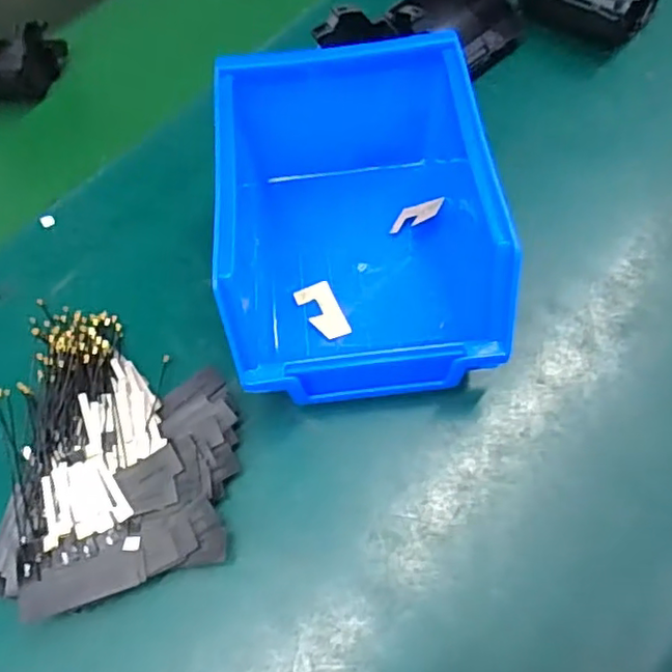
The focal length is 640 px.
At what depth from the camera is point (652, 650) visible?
227 mm

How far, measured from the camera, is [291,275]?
303 mm

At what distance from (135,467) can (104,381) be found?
4.3cm

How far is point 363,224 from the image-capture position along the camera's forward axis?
318mm

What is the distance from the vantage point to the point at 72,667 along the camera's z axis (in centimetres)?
23.2

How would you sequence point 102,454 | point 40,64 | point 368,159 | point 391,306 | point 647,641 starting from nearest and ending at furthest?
point 647,641 → point 102,454 → point 391,306 → point 368,159 → point 40,64

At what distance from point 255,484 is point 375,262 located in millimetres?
117

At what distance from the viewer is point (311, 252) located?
1.016ft

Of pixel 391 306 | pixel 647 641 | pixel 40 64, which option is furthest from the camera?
pixel 40 64

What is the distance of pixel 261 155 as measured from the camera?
0.315 meters

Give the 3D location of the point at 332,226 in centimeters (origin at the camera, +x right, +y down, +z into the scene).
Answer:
(-0.2, -5.5, 31.9)

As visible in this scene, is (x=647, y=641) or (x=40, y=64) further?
(x=40, y=64)

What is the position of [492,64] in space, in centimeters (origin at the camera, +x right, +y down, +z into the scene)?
(9.1, -15.7, 37.0)

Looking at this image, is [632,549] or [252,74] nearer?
[632,549]

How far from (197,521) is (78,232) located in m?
0.171

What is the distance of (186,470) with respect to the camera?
25.7 cm

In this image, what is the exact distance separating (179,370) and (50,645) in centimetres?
11.6

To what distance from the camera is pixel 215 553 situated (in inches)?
9.46

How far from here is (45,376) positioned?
0.275m

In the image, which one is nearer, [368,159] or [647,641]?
[647,641]

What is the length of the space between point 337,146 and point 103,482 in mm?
191

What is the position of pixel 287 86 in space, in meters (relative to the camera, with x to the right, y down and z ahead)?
(-0.022, -0.113, 0.290)

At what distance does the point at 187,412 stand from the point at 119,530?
0.054 metres
